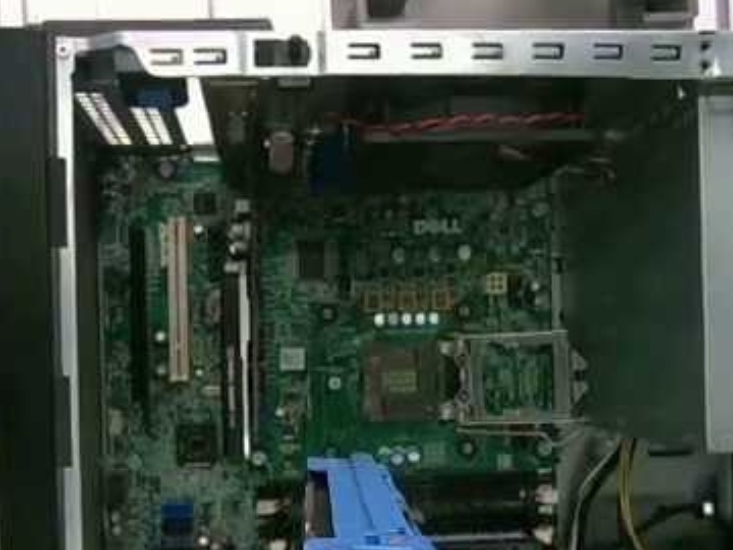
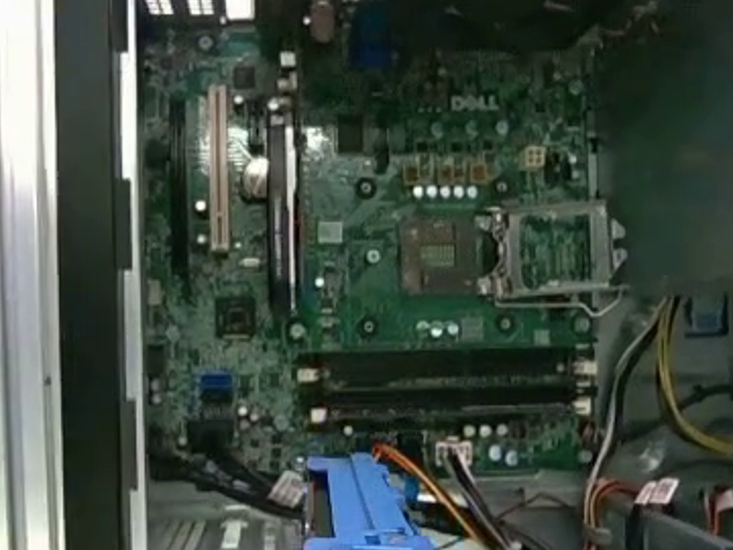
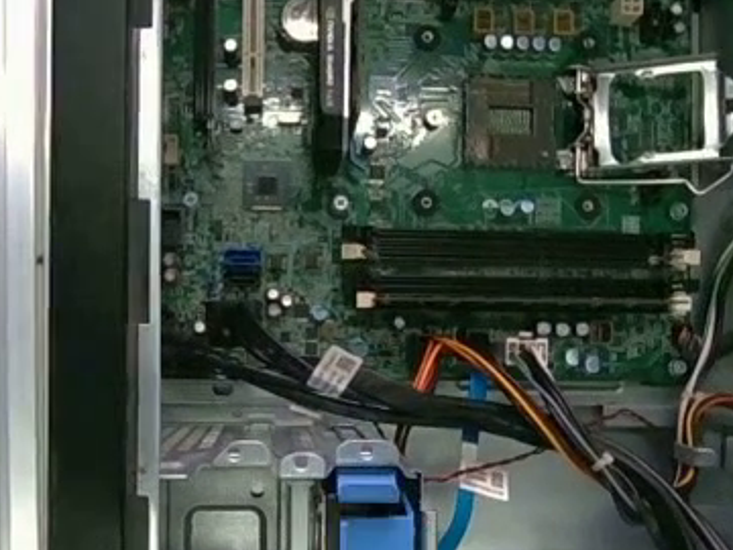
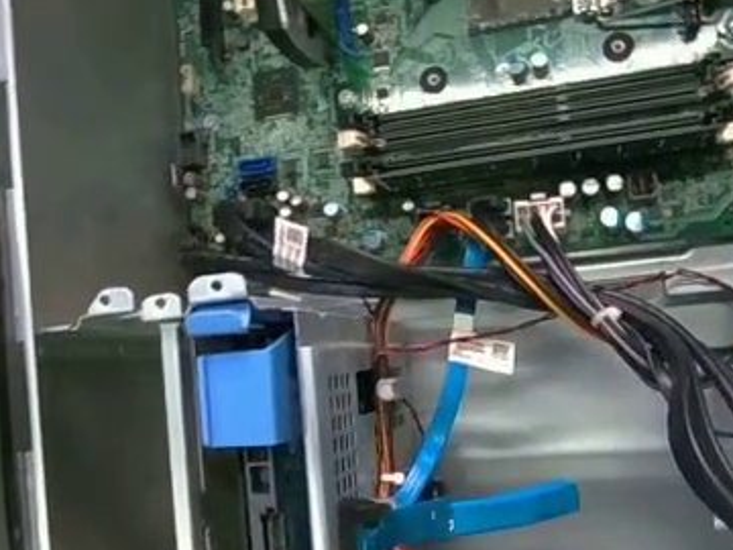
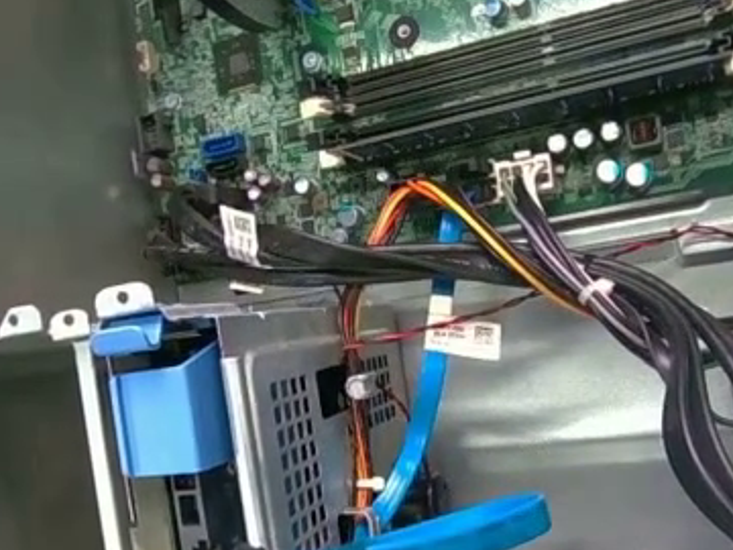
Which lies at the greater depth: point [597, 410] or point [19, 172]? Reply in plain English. Of point [597, 410] and point [19, 172], the more distant from the viewpoint is point [597, 410].
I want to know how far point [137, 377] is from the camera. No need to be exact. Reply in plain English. From the lens, point [137, 377] is about 0.20 metres away.
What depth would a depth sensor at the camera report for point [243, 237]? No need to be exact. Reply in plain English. Seen from the camera, point [243, 237] lies at a depth of 0.26 metres.
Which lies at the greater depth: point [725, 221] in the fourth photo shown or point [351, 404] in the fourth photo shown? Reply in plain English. Of point [725, 221] in the fourth photo shown and point [351, 404] in the fourth photo shown, the one sitting further away is point [725, 221] in the fourth photo shown.
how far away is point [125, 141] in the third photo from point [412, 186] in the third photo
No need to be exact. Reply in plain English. The segment joining point [412, 186] in the third photo and point [125, 141] in the third photo has a length of 0.19 metres.
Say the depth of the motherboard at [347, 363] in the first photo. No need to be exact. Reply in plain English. In camera coordinates, the motherboard at [347, 363] in the first photo has a depth of 0.44 metres.
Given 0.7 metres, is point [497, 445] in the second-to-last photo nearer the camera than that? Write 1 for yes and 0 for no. 1
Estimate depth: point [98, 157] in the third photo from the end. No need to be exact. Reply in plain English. Point [98, 157] in the third photo from the end has a depth from the camera of 0.20 metres.
